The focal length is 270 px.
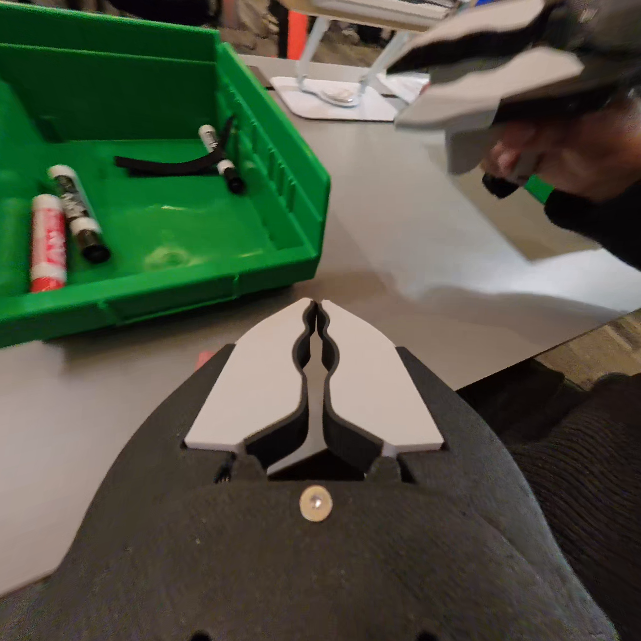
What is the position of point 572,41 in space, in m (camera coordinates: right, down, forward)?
(0.138, -0.153, 0.147)

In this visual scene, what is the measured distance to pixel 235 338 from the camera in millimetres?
209

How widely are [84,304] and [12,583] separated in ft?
0.432

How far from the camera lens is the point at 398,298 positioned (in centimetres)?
26.2

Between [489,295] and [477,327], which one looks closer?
[477,327]

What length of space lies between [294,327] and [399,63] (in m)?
0.202

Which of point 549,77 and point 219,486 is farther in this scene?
point 549,77

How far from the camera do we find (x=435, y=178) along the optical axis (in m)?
0.414

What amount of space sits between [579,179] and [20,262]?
417 mm

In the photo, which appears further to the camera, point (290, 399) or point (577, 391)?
point (577, 391)

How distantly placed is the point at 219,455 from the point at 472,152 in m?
0.228

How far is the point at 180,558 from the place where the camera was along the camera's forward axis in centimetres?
4.3

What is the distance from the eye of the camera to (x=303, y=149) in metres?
0.184

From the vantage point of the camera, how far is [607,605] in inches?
5.13

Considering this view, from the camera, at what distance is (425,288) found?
0.277 m

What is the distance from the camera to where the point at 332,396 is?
76 mm

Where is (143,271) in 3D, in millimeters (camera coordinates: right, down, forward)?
(-148, -41, 225)

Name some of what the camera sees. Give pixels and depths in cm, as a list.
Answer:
- dark sleeve (572,485): 17.2 cm
- red marker (47,242): 20.1 cm
- grey table (399,222): 33.2 cm
- green bin (301,194): 19.8 cm
- black strip (166,166): 29.8 cm
